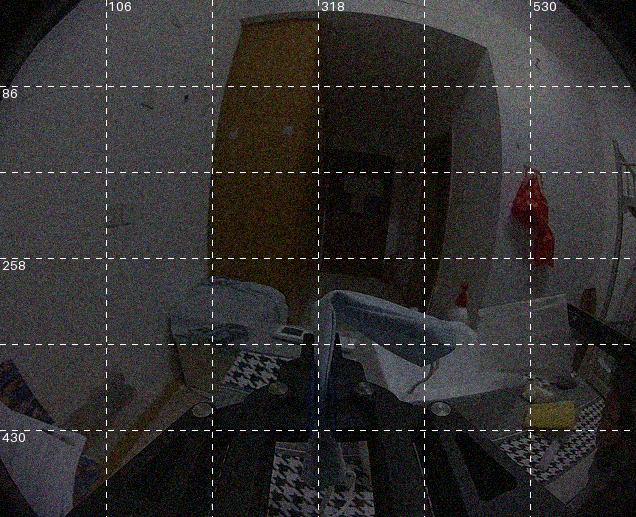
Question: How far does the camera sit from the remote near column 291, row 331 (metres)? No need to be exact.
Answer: ~0.6m

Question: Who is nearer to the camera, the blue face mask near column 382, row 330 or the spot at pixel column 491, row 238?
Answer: The blue face mask near column 382, row 330

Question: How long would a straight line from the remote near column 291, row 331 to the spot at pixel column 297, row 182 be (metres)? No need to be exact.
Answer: ~1.1m

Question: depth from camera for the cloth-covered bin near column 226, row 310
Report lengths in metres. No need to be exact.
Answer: ~1.2m

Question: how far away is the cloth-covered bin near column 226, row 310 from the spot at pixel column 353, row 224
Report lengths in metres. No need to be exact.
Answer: ~3.1m

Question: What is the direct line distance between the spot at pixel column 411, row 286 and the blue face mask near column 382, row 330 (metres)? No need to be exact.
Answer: ~3.0m

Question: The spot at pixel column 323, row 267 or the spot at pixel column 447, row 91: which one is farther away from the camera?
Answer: The spot at pixel column 323, row 267

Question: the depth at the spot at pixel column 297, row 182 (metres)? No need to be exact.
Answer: ~1.4m

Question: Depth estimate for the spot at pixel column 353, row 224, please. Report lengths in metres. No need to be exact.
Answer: ~3.9m

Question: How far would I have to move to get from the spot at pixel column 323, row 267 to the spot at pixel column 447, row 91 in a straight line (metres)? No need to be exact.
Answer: ~3.2m

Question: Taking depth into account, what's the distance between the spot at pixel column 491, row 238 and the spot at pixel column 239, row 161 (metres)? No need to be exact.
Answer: ~1.7m

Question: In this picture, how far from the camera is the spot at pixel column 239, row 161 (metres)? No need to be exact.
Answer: ~1.4m

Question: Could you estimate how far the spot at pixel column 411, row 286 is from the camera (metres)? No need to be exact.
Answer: ~2.9m

